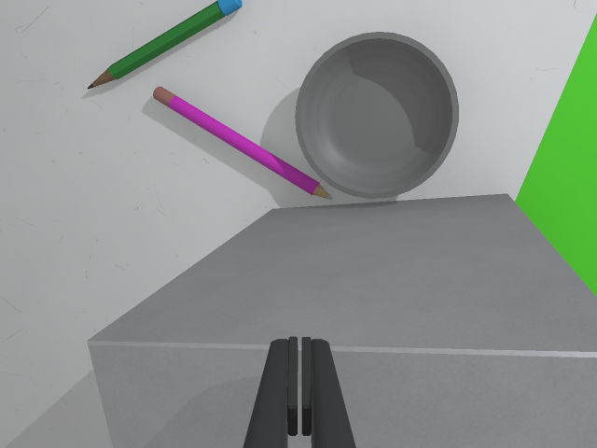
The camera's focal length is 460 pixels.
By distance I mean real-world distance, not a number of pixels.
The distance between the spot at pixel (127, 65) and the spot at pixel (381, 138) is 15 cm.
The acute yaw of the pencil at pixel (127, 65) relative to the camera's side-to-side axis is 24 degrees.
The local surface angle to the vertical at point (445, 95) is 36 degrees.
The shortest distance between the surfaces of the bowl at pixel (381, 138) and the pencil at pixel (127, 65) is 5 cm.
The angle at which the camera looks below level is 69 degrees.
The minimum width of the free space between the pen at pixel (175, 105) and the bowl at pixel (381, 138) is 1 cm.
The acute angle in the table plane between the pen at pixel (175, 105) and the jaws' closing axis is 29 degrees.
